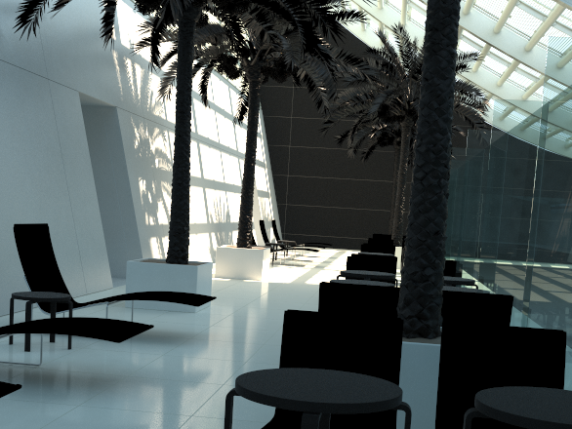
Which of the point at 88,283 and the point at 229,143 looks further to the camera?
the point at 229,143

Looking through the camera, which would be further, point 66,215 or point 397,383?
point 66,215

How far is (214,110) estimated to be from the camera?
26.1 m

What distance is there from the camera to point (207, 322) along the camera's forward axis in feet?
35.2

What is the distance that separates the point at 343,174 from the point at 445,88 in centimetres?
3054

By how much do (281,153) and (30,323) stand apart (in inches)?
1189

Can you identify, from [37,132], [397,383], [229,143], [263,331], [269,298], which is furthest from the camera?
[229,143]

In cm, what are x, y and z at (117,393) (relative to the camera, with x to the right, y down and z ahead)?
(-129, 137, 639)

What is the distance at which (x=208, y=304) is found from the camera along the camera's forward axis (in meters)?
12.4

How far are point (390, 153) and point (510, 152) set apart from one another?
28170 mm

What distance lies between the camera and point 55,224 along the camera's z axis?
484 inches

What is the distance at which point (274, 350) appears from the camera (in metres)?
8.85

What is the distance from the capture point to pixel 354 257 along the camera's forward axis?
1226 centimetres

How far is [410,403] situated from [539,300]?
3.52 ft

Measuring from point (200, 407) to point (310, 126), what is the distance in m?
31.1

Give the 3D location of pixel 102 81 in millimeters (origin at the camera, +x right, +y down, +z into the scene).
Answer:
(-3302, -2372, 15750)

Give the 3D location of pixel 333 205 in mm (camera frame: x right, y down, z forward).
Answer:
(2018, -358, 36599)

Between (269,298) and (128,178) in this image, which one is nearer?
(269,298)

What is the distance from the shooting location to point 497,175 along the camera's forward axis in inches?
327

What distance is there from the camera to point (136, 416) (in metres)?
5.71

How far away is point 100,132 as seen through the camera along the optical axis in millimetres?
16325

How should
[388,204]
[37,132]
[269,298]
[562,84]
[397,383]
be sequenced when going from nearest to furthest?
[397,383]
[562,84]
[37,132]
[269,298]
[388,204]

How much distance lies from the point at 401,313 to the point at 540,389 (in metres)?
2.52
